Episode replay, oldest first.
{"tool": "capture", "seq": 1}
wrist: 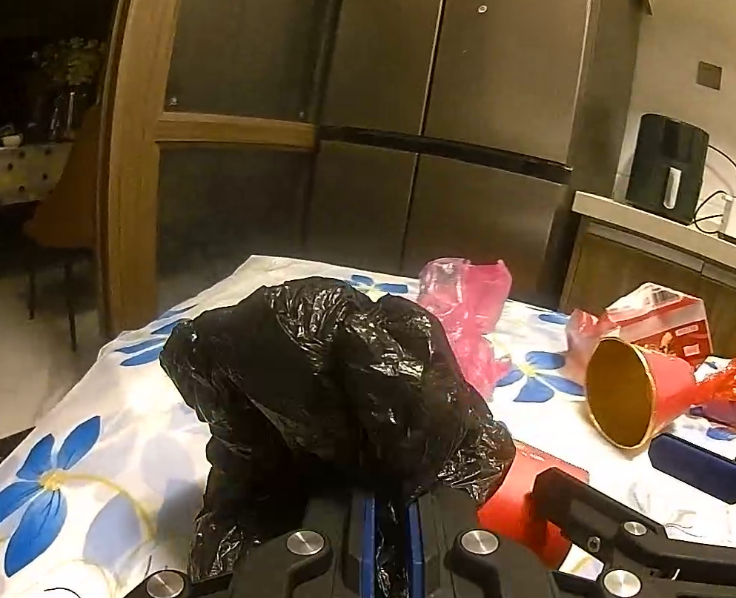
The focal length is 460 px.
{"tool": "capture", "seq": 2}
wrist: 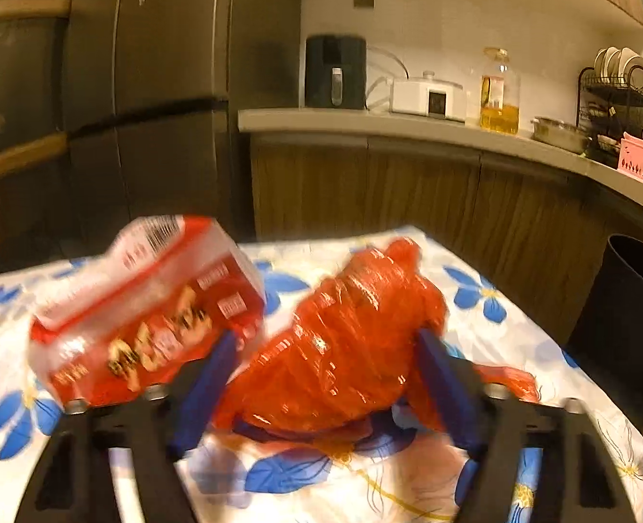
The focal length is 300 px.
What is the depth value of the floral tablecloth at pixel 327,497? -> 4.1 in
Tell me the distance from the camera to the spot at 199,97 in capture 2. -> 22.8 in
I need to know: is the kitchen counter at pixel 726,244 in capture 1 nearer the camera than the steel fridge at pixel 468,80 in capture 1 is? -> yep
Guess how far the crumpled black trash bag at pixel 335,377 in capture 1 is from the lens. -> 3.7 in
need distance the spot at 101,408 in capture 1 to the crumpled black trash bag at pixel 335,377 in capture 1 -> 8.2 in
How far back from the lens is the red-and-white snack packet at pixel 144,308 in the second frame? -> 6.1 in
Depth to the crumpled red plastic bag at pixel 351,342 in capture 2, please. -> 4.0 in
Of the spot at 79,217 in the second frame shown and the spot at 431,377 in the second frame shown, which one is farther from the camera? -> the spot at 79,217 in the second frame shown
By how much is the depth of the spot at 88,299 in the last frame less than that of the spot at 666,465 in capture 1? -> 1.5 in
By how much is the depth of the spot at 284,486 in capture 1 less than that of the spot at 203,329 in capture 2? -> 2.2 in
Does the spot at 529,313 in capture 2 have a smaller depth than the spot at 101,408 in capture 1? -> nope
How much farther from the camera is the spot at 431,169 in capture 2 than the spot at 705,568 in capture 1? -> 24.2 in
